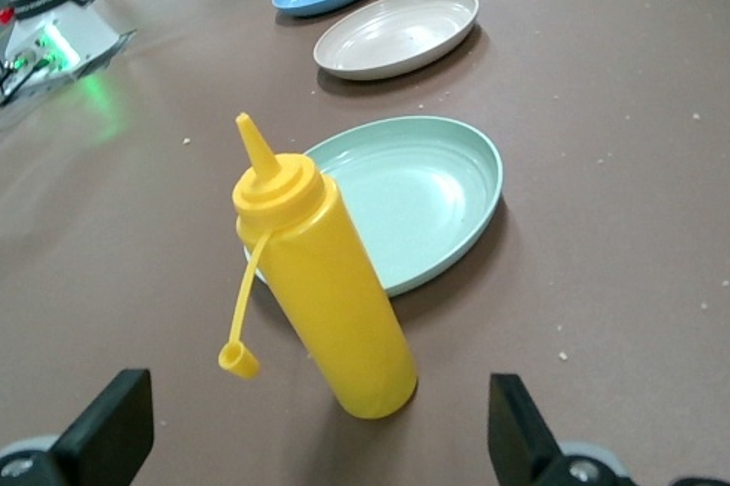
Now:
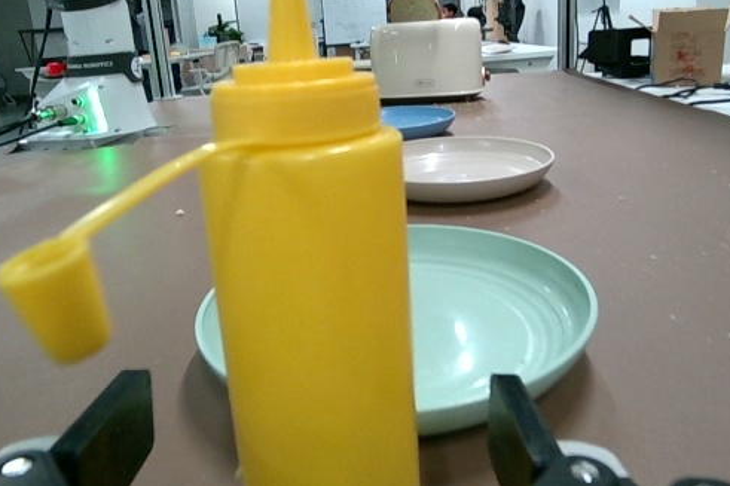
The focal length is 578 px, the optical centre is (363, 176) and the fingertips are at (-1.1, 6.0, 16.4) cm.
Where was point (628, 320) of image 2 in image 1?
[532, 162]
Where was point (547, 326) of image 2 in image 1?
[476, 185]
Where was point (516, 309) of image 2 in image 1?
[454, 177]
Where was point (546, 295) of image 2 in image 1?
[474, 160]
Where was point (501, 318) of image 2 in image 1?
[446, 186]
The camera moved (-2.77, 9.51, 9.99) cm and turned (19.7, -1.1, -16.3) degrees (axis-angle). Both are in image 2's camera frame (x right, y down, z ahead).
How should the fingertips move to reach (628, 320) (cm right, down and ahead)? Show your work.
Same point in image 1: (532, 162)
Lens distortion: small
With the camera's turn undone = (532, 162) rotated by (-19.7, 1.1, 16.3) degrees = (523, 420)
Parallax in x = 523 − 628 = -105 px
Pixels from centre = 523 − 363 = 160 px
Depth = (focal length × move right − pixels from centre × move ahead) / parallax = (578 × (-2.77) − 160 × 9.99) / (-105) = (-1601.06 − 1598.4) / (-105) = -3199.46 / (-105) = 30.5 cm
Right of the camera ≈ 14.1 cm
Down from the camera ≈ 7.7 cm
From the fingertips = (right, down, depth) − fingertips = (14.1, 7.7, 30.5) − (-1.1, 6.0, 16.4) = (15.2, 1.7, 14.1) cm
Would the fingertips close on that exact spot? no
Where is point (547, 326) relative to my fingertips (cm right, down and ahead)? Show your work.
Same point in image 1: (476, 185)
Lens distortion: small
With the camera's turn undone = (476, 185) rotated by (-19.7, 1.1, 16.3) degrees = (459, 428)
Parallax in y = 428 − 326 = 102 px
Pixels from centre = 428 − 176 = 252 px
Depth = (focal length × move down − pixels from centre × move ahead) / parallax = (578 × 9.51 − 252 × 9.99) / 102 = (5496.78 − 2517.48) / 102 = 2979.3 / 102 = 29.2 cm
Right of the camera = (x − centre x) × depth / focal length = (547 − 363) × 29.2 / 578 = 9.3 cm
Down from the camera = (y − centre y) × depth / focal length = (326 − 176) × 29.2 / 578 = 7.6 cm
From the fingertips = (right, down, depth) − fingertips = (9.3, 7.6, 29.2) − (-1.1, 6.0, 16.4) = (10.4, 1.6, 12.8) cm
Would the fingertips close on that exact spot? no
